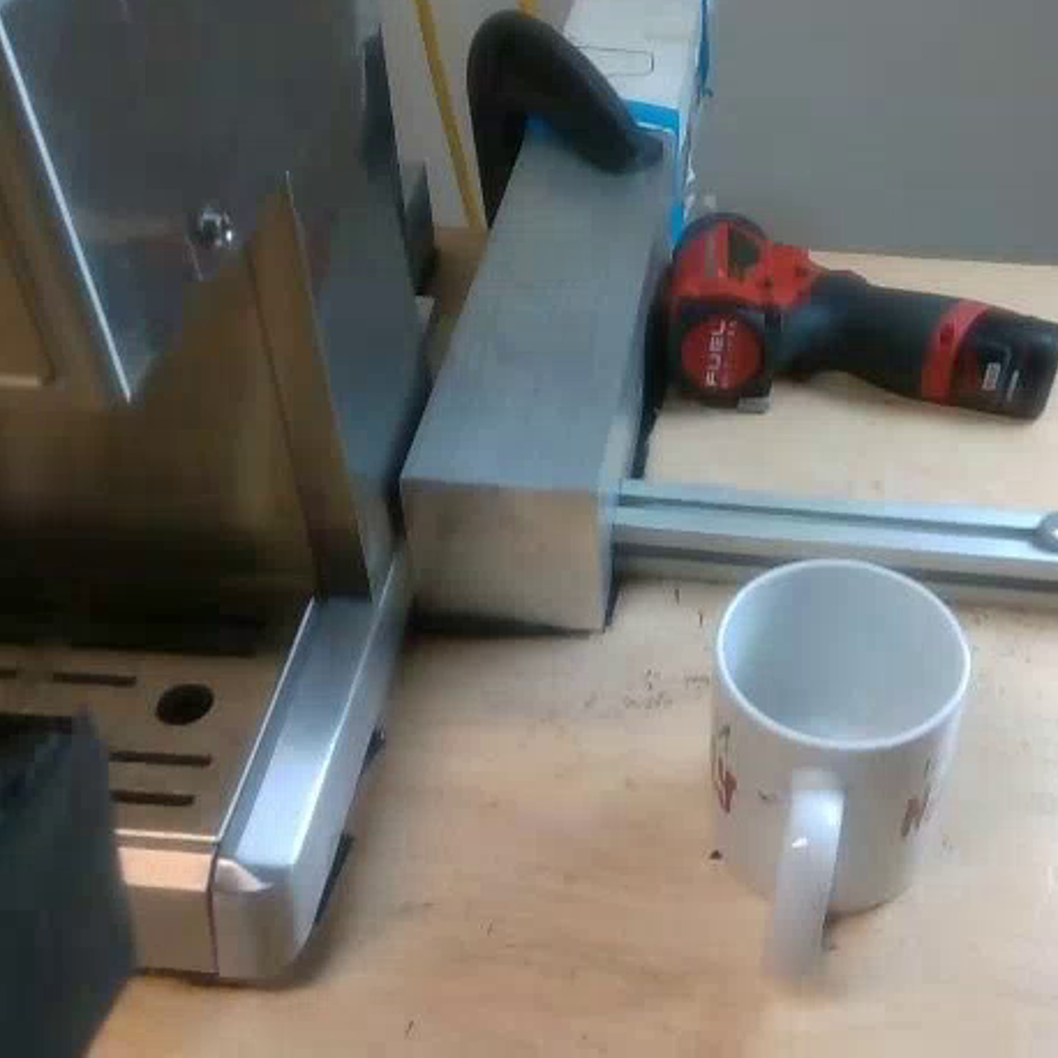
Q: Tell me which way the mug should move sideways to be centred in the frame.
[A] right
[B] left
A: B
Q: The handle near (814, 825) is where the cordless driver needs to go. Does it have to move closer to the camera or farther from the camera?
[A] farther
[B] closer
A: B
Q: Compared to the handle, is the mug down or up on screen?
[A] down
[B] up
A: B
Q: Tell me: right or left, which way does the handle have to move to be centred across the width of the photo?
[A] left
[B] right
A: A
